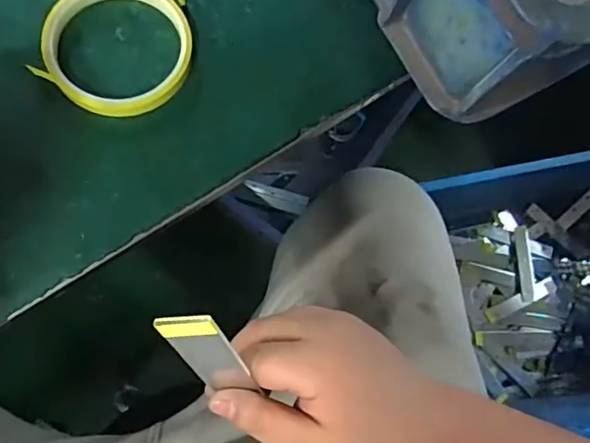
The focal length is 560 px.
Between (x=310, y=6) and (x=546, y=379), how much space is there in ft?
3.130

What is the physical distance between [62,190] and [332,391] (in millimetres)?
205

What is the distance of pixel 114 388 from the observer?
940 millimetres

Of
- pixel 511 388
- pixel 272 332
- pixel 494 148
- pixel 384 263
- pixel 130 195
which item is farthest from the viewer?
pixel 494 148

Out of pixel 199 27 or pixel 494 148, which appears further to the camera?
pixel 494 148

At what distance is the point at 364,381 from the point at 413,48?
0.212m

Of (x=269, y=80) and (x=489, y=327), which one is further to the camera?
(x=489, y=327)

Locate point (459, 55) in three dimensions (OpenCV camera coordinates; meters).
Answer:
(0.093, -0.093, 0.332)

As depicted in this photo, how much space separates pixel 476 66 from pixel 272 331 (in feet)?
0.609

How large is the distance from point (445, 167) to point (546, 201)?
274 mm

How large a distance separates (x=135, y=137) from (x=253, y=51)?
0.320 feet

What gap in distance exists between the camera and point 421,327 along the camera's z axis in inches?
18.26

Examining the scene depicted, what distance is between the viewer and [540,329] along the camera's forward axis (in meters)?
1.095

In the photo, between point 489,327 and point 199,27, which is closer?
point 199,27

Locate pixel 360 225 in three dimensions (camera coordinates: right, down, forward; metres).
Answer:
(0.062, 0.005, 0.543)

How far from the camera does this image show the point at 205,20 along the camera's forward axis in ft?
1.226

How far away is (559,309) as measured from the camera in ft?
3.660

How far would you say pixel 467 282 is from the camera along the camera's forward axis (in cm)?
111.0

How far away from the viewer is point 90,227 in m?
0.335

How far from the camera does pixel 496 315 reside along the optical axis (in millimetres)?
1094

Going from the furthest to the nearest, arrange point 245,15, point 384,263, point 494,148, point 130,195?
point 494,148
point 384,263
point 245,15
point 130,195

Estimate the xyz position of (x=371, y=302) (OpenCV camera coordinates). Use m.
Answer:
(0.065, 0.070, 0.480)

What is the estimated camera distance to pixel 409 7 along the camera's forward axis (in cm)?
35.6
